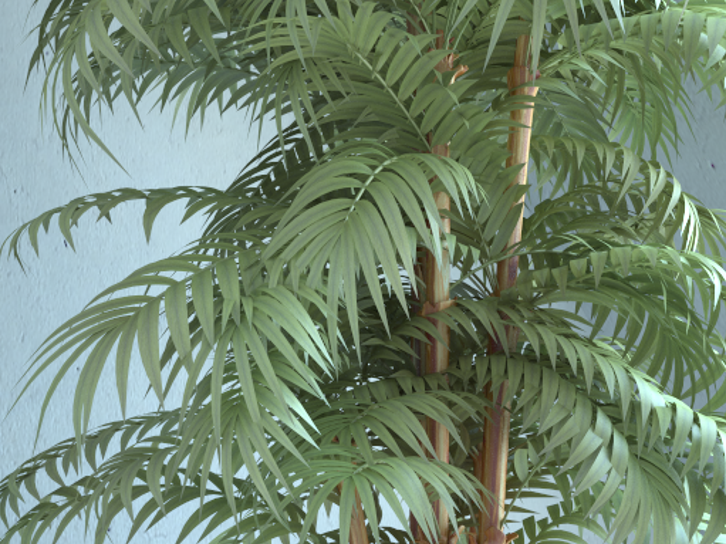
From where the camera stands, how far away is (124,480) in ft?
3.72

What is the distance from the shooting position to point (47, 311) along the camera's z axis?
2.21 meters

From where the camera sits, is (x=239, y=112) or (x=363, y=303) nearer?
(x=363, y=303)

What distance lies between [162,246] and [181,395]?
280 millimetres

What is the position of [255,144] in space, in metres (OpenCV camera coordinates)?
(-0.21, -0.25, 2.45)

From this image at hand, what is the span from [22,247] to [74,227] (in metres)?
0.10

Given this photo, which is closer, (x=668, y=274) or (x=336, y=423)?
(x=336, y=423)

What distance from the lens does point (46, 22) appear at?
128cm

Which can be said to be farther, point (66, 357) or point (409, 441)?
point (66, 357)

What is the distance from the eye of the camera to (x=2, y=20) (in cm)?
220

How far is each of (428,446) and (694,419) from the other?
253 millimetres

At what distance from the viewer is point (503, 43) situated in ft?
4.82

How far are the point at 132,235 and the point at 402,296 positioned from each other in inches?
52.2

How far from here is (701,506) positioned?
1.14 m

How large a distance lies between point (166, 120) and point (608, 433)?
1.41 meters

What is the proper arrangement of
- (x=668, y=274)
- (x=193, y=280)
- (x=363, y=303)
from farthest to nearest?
(x=668, y=274), (x=363, y=303), (x=193, y=280)

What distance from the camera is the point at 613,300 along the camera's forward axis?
1.35 m

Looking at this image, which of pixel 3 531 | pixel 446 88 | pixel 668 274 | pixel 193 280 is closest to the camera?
pixel 193 280

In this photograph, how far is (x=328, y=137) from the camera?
1487 mm

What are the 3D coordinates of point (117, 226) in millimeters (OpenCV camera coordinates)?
(-449, -83, 2289)

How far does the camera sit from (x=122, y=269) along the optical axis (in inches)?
90.2

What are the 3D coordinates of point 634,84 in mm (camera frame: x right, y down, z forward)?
(338, -233, 1590)

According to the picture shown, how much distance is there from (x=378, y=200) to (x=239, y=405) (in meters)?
0.22
